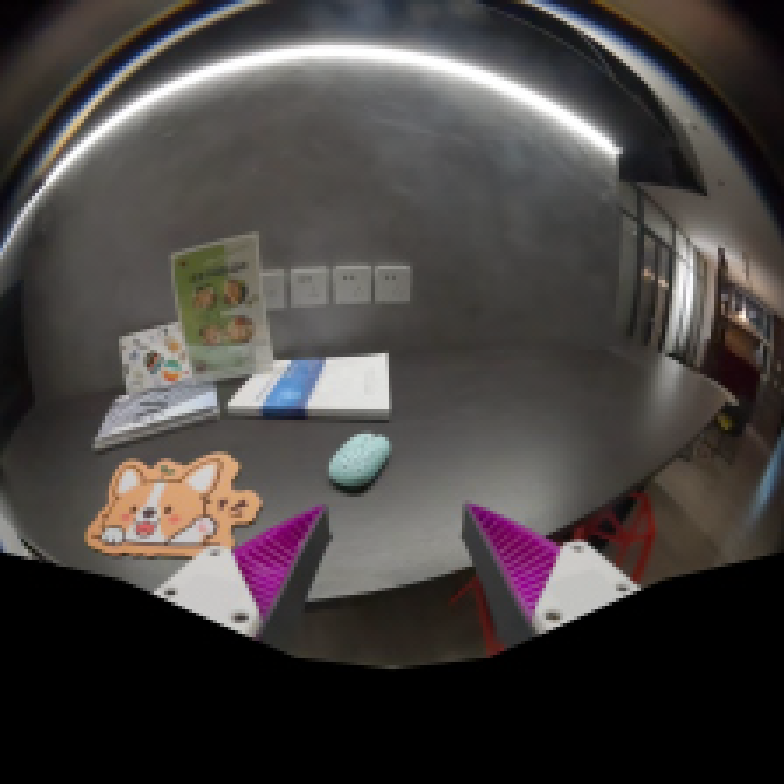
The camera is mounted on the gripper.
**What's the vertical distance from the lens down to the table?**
27.2 centimeters

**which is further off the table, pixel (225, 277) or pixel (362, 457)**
pixel (225, 277)

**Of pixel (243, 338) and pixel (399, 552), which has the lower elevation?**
pixel (399, 552)

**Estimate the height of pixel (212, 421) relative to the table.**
0.0 centimeters

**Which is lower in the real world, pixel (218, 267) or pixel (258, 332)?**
pixel (258, 332)

